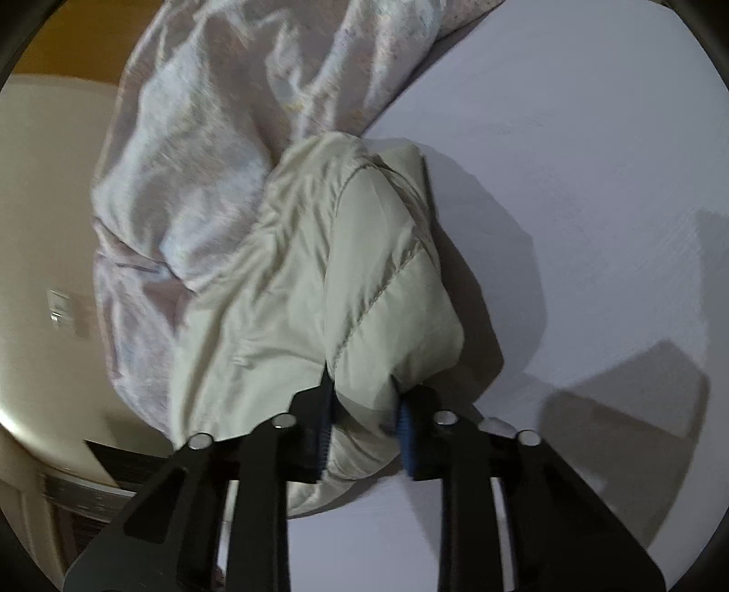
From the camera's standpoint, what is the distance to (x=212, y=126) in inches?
8.67

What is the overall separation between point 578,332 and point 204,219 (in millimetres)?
368

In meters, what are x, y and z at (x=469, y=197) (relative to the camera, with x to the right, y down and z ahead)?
(0.061, -0.056, 0.146)

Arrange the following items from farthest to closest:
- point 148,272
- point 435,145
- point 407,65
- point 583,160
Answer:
point 148,272 > point 407,65 > point 435,145 > point 583,160

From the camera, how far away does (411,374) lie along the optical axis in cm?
9.7

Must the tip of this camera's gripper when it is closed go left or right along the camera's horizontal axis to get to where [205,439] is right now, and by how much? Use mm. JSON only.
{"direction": "left", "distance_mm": 49}

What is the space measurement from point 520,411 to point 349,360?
0.247 feet

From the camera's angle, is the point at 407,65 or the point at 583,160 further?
the point at 407,65

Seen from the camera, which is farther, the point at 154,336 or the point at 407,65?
the point at 154,336

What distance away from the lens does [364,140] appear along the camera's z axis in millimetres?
259

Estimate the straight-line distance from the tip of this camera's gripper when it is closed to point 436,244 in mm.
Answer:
84

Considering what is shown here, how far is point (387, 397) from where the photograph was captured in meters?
0.093

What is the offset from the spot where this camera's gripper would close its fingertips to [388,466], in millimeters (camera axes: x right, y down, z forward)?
(14, 64, 13)

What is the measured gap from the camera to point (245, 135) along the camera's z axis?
9.30 inches

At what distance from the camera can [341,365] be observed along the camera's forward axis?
0.328 feet

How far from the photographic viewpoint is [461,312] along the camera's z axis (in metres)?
0.135

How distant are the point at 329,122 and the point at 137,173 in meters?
0.249

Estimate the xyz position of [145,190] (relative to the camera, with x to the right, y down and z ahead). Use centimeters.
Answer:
(-27.9, -13.5, 26.0)

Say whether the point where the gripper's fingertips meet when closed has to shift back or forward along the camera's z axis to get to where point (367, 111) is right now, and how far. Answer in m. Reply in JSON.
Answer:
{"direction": "forward", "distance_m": 0.110}

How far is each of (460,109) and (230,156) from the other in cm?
23.0

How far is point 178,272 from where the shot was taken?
1.147 ft

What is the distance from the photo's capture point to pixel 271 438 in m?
0.070

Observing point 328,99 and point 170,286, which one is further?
point 170,286

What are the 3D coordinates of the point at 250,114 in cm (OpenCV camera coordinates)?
(-11.7, -18.7, 22.9)

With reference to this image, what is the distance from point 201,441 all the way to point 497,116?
220 mm

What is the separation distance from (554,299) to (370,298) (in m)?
0.078

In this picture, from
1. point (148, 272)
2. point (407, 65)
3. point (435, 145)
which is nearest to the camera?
point (435, 145)
